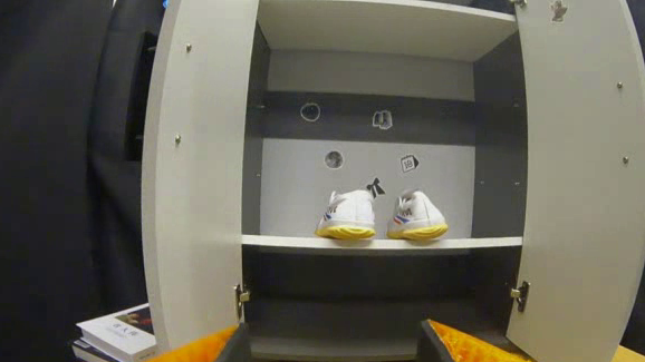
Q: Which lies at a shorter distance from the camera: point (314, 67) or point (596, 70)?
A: point (596, 70)
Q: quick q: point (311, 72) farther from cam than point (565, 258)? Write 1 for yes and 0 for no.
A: 1
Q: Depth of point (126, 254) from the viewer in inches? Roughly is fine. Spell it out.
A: thirty-seven inches
